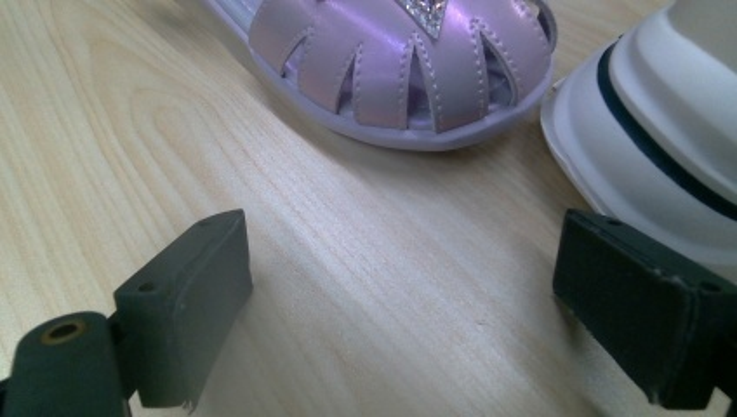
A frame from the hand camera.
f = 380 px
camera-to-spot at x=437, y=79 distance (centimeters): 10
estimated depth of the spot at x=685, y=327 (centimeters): 6
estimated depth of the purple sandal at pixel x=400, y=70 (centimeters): 10
